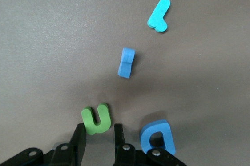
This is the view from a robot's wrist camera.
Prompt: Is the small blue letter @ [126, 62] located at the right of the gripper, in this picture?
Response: yes

